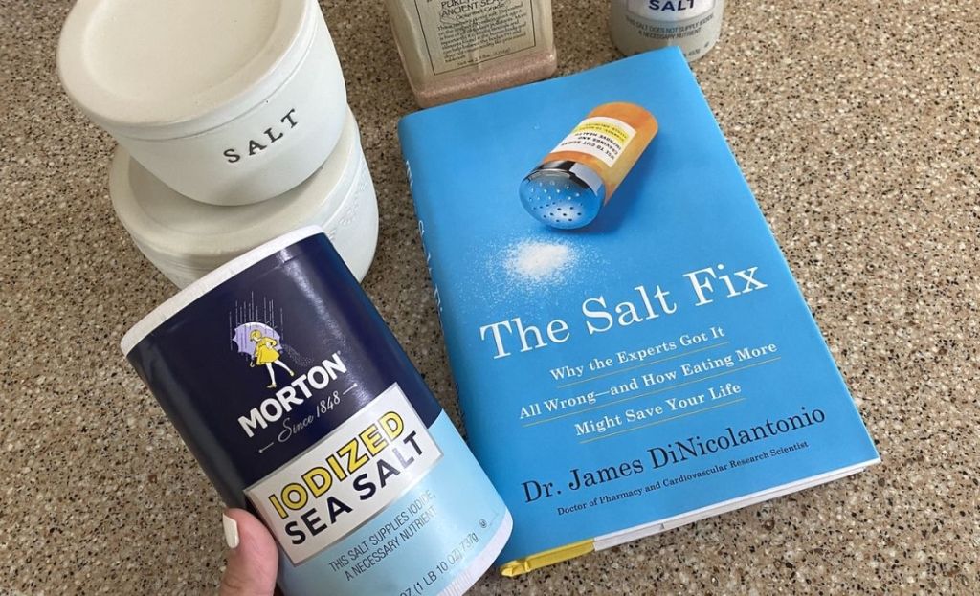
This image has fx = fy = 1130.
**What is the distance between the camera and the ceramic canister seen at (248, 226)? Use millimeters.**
About 469 mm.

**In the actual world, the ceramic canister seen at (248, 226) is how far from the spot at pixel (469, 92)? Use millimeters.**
About 169 mm.

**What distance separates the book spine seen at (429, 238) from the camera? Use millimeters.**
About 533 mm.

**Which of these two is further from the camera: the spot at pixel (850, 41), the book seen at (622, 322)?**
The spot at pixel (850, 41).

